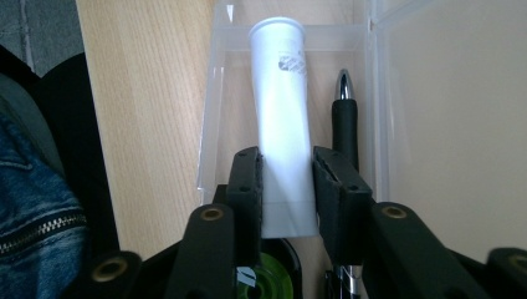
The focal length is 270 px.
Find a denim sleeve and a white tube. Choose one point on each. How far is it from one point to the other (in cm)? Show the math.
Denim sleeve: pixel (42, 219), depth ≈ 16.1 cm
White tube: pixel (277, 34), depth ≈ 9.7 cm
Offset in the image plane ≈ 16.1 cm
Depth offset = 16.1 − 9.7 = 6.4 cm
Total distance = √(offset in the image plane² + depth offset²) = √(16.1² + 6.4²) = 17.3 cm
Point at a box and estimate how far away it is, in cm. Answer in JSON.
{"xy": [430, 54], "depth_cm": 13.3}
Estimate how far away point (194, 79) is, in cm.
14.1
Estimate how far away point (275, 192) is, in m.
0.093
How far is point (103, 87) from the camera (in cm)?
14.5
